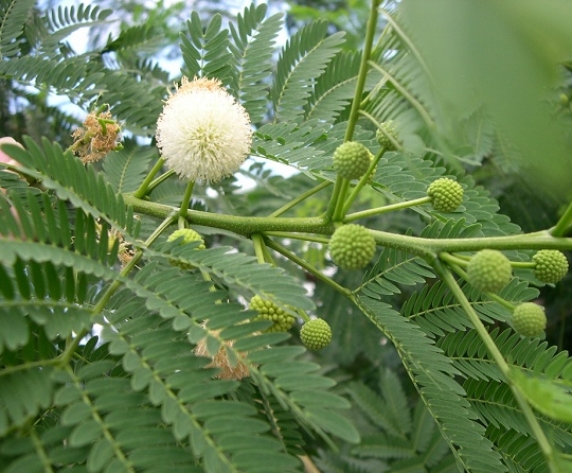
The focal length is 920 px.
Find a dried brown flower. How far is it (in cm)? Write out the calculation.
Position in the image: (96, 137)
Edge pixels: (79, 157), (112, 117)
Size in the image = sqrt((112 - 79)^2 + (157 - 117)^2) = 52 px
Actual size: about 1.4 cm
Distance from the camera = focal length * actual size / size in the image = 920 * 1.4 / 52 = 24.8 cm
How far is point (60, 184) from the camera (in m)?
0.186
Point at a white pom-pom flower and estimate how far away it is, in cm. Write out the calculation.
Position in the image: (203, 132)
Edge pixels: (192, 81), (214, 181)
Size in the image = sqrt((214 - 192)^2 + (181 - 81)^2) = 102 px
Actual size: about 2.3 cm
Distance from the camera = focal length * actual size / size in the image = 920 * 2.3 / 102 = 20.7 cm
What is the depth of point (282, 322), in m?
0.192
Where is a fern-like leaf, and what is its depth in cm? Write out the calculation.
Position in the image: (253, 57)
Edge pixels: (251, 121), (255, 5)
Size in the image = sqrt((255 - 251)^2 + (121 - 5)^2) = 116 px
Actual size: about 3.2 cm
Distance from the camera = focal length * actual size / size in the image = 920 * 3.2 / 116 = 25.4 cm
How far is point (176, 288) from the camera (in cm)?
18.3
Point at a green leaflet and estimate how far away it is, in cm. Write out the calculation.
Position in the image: (302, 68)
Edge pixels: (276, 119), (324, 21)
Size in the image = sqrt((324 - 276)^2 + (119 - 21)^2) = 109 px
Actual size: about 3.1 cm
Distance from the camera = focal length * actual size / size in the image = 920 * 3.1 / 109 = 26.2 cm
